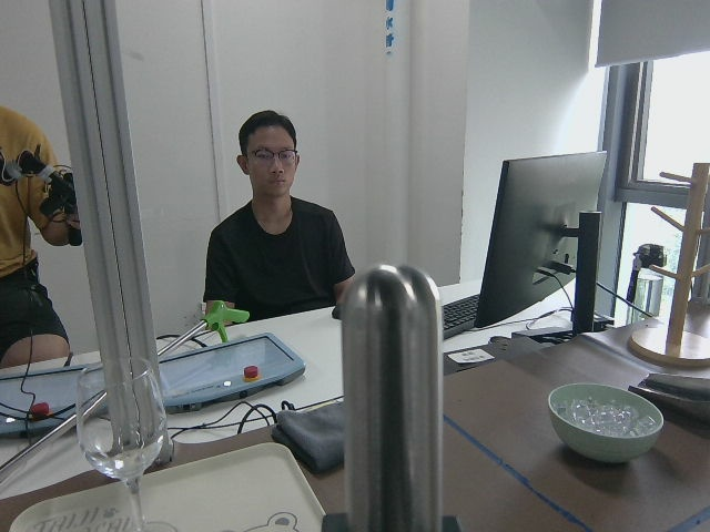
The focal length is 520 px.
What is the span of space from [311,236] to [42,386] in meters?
0.90

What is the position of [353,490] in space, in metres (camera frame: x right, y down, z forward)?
(0.000, 0.046, 0.108)

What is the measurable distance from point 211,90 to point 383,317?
8.348ft

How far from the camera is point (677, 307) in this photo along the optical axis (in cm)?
92.6

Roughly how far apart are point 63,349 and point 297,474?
37.41 inches

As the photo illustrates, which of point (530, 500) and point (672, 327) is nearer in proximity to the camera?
point (530, 500)

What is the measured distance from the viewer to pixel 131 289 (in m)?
0.59

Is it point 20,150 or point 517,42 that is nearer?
point 20,150

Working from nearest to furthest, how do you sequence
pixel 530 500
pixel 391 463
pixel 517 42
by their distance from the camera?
1. pixel 391 463
2. pixel 530 500
3. pixel 517 42

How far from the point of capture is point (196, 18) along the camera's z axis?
7.583ft

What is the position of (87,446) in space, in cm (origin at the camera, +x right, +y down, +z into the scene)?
(-23.7, 15.7, 45.5)

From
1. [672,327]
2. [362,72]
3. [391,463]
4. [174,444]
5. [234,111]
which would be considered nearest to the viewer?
[391,463]

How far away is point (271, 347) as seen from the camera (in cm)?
119.9

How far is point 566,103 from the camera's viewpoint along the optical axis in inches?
98.14

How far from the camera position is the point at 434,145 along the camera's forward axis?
242.5 centimetres

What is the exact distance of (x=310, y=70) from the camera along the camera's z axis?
101.40 inches

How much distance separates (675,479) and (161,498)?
23.61 inches

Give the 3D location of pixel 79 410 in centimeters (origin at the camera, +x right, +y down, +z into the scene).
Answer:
(-24.5, 12.6, 45.7)

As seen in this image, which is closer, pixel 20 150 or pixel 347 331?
pixel 347 331

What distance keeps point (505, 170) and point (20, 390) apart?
3.343 feet

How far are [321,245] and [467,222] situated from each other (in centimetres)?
91.8

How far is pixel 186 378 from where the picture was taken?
1.06m

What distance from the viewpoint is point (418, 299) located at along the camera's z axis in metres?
0.10
